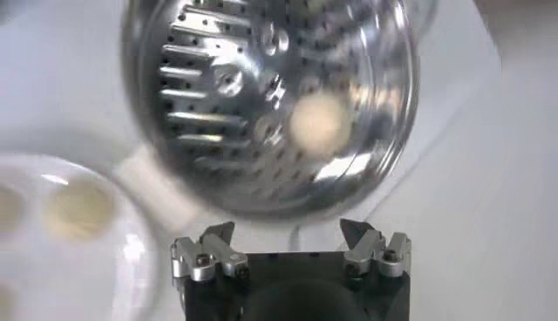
what depth is point column 383, row 20 at
32.3 cm.
Please compute the straight-line distance between point column 214, row 153 and point column 455, row 288.
65.0 cm.
what is distance of point column 119, row 252 to the camera
42.1 cm.
What's the depth to point column 505, row 149?
68.5 cm.
Which has the larger depth value, point column 479, row 304 or point column 214, row 153?
Point column 479, row 304.
